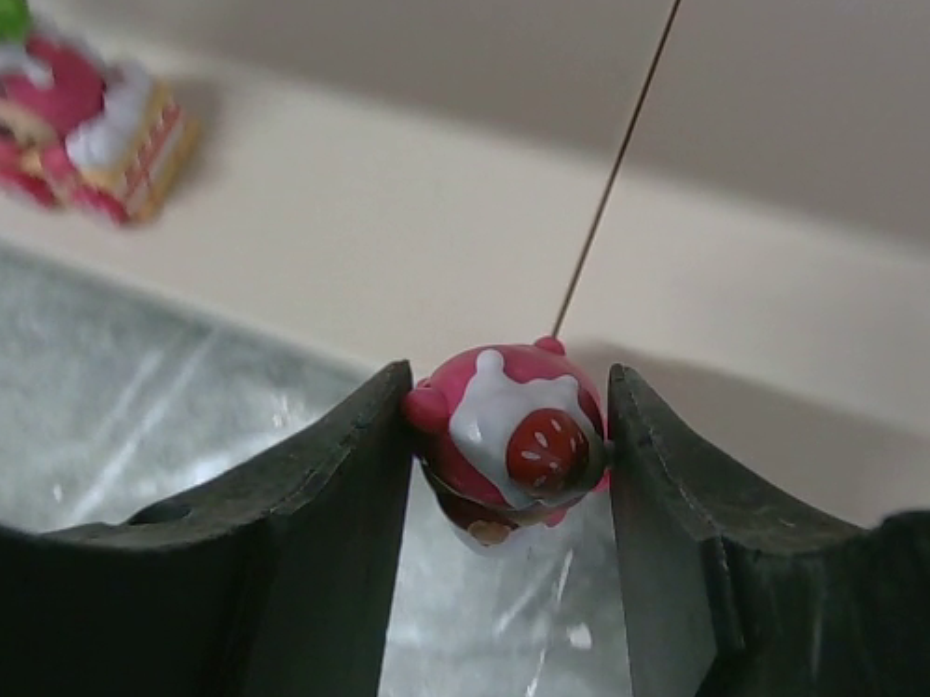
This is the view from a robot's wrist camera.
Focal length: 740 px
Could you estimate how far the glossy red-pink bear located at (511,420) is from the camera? roughly 11.9 centimeters
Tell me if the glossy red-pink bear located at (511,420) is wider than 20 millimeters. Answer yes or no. yes
